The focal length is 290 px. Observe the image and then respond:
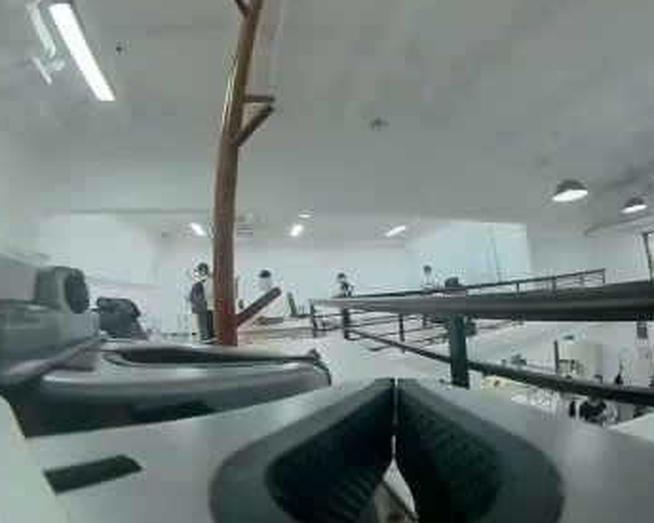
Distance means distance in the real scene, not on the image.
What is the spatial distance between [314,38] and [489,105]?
2.476 m

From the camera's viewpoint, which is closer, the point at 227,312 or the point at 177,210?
the point at 227,312

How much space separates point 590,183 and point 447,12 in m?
4.508

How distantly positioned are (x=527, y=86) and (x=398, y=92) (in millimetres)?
1721

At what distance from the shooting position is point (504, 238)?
4837 millimetres

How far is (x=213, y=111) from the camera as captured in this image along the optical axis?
3.436 m

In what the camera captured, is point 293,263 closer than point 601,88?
No

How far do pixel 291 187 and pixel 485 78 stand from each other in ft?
9.381

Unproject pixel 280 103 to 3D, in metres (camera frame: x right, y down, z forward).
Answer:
(-0.649, -1.955, 3.397)

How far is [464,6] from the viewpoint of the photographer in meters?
1.893

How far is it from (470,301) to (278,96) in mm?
3415

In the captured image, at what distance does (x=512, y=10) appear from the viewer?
5.880 ft

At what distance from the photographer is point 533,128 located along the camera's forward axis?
3.421 m

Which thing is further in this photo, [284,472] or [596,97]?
[596,97]

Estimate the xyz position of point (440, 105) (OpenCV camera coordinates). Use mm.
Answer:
(1436, -2101, 3321)

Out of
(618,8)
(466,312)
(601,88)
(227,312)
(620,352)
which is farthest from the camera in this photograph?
(620,352)

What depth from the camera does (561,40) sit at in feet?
6.342

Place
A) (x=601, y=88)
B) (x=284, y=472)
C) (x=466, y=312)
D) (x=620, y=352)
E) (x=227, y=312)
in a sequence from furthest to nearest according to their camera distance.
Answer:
(x=620, y=352) > (x=601, y=88) > (x=466, y=312) > (x=227, y=312) > (x=284, y=472)

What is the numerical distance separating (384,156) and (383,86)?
1.116 m

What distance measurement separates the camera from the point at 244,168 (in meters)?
3.689

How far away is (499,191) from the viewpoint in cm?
427.6

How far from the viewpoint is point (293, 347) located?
1.657 m

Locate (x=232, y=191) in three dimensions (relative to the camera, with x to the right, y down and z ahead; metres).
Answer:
(-0.155, -0.111, 0.466)
